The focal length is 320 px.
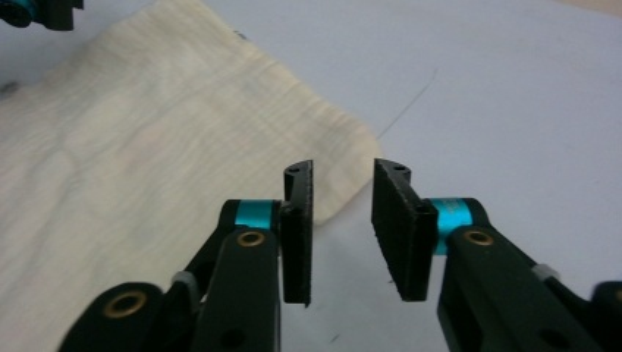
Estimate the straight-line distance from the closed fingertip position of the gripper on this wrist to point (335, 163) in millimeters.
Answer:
77

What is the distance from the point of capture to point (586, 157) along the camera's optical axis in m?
0.167

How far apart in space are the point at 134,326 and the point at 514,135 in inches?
7.87

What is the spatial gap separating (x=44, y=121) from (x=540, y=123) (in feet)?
1.159

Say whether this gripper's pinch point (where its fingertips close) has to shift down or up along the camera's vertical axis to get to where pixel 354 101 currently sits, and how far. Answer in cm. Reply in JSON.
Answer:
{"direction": "up", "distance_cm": 5.6}

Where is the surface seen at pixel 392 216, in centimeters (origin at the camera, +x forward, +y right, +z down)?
(8.9, 2.3, 1.1)

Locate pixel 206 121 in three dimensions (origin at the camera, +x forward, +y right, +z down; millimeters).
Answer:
(225, -74, -38)

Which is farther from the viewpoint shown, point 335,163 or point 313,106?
point 313,106

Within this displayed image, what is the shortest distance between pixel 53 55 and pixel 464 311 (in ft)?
1.299

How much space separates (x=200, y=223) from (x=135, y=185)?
58mm

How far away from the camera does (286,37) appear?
263 mm

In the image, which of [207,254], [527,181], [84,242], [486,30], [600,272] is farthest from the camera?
[486,30]

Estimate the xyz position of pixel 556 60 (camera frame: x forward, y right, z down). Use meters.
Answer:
(0.205, 0.160, -0.074)

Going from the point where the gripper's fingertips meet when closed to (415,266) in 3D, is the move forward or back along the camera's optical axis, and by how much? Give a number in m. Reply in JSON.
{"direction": "back", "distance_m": 0.035}

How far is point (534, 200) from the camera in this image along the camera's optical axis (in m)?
0.159

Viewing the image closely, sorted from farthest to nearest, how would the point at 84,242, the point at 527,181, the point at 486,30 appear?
the point at 486,30
the point at 84,242
the point at 527,181

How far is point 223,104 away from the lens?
0.231m

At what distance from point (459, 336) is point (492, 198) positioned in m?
0.119

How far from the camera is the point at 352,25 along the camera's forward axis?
257mm

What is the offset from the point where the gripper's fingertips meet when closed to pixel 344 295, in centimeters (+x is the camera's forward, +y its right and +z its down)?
(3.7, 0.7, 5.0)

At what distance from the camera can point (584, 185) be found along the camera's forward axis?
0.159 meters

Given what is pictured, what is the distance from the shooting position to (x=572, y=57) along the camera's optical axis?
0.671 ft

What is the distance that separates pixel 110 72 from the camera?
275 millimetres

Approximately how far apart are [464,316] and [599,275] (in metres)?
0.122

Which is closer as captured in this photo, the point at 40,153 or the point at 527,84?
the point at 527,84

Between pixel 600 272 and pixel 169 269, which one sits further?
pixel 169 269

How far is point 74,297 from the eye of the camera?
17.0 centimetres
